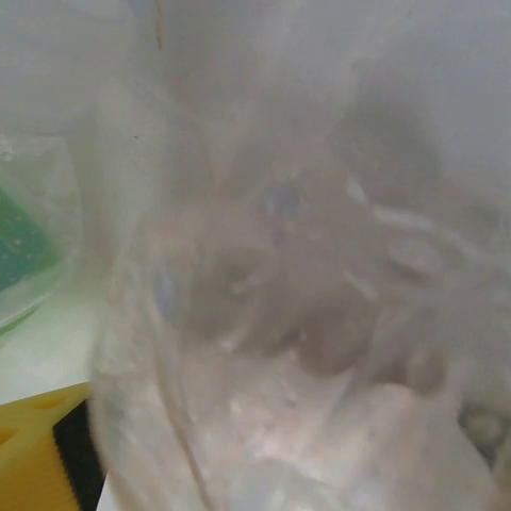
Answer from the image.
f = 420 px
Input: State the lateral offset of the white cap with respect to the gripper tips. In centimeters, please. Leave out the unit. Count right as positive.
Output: -5.9
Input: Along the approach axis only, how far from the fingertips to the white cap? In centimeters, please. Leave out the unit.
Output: 3.2
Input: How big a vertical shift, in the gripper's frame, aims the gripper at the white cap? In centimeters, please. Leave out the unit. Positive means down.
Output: -6.9
